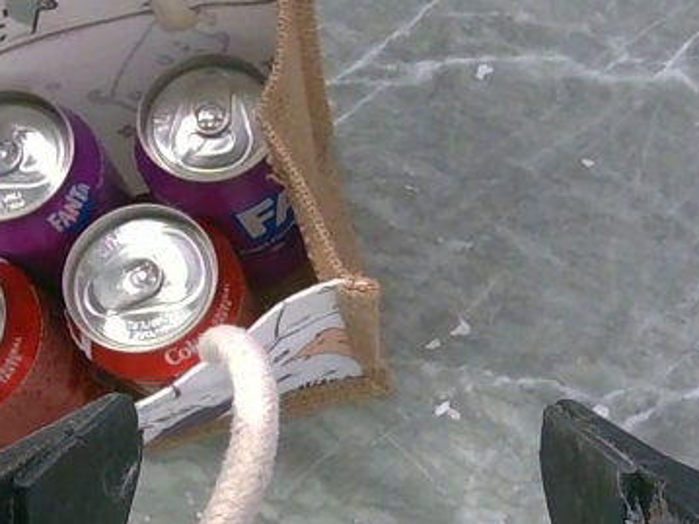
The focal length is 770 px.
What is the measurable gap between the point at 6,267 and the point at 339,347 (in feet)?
0.418

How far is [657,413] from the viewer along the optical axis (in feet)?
1.186

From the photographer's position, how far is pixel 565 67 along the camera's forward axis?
1.404ft

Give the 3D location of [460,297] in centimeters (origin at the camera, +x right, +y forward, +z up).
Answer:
(5.6, 38.4, -1.8)

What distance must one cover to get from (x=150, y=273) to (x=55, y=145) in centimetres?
6.5

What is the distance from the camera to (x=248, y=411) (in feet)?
0.522

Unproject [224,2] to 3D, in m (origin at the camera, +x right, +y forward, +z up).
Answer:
(-0.044, 0.281, 0.092)

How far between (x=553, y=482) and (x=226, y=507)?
62mm

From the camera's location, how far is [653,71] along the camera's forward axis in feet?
1.399

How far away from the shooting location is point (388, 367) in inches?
14.43

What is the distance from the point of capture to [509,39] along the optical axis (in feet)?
1.426

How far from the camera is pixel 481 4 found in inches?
17.45

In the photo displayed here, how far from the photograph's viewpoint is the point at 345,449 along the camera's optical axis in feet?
1.178

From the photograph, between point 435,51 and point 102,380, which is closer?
point 102,380

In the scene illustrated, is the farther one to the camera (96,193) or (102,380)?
(102,380)

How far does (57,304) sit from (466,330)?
7.46 inches

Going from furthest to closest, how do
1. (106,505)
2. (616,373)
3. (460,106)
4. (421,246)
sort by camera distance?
(460,106) → (421,246) → (616,373) → (106,505)

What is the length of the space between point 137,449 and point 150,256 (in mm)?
131

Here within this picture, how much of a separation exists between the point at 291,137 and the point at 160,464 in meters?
0.189

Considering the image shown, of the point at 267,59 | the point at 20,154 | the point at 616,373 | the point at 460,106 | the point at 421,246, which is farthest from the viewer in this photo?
the point at 460,106

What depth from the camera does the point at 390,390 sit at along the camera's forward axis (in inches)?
14.48

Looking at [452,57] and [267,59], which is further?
[452,57]

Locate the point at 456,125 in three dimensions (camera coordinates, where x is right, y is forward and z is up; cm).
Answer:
(5.8, 41.7, 7.3)
